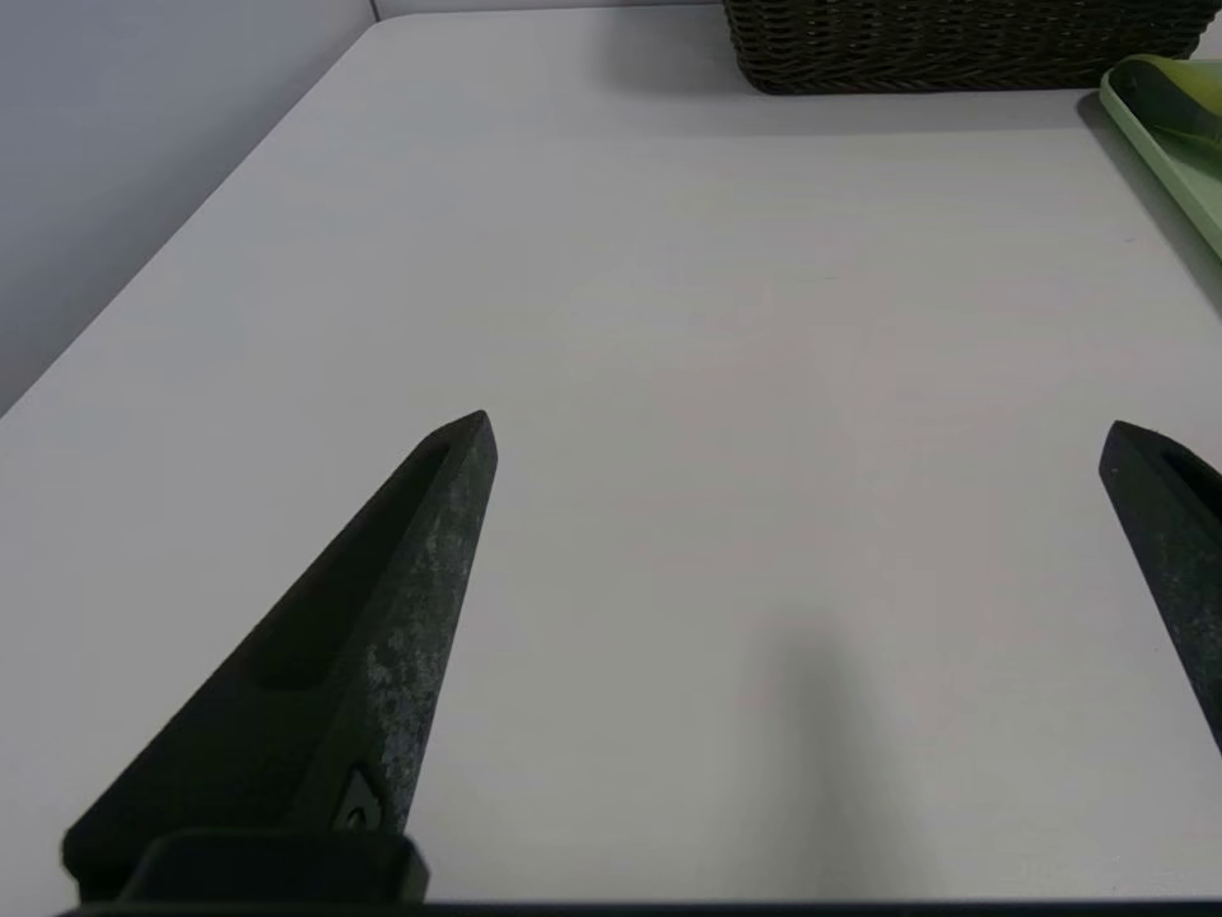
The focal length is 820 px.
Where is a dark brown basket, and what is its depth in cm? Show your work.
Pixel: (820, 46)
Edge pixels: (736, 47), (1194, 47)
Apparent span = 1194 - 736 = 458 px
Actual span ~ 23.4 cm
Distance = focal length * actual span / apparent span = 820 * 23.4 / 458 = 41.9 cm
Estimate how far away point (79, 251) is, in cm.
33.9
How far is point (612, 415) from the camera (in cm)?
26.0
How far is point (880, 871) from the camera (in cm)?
16.1
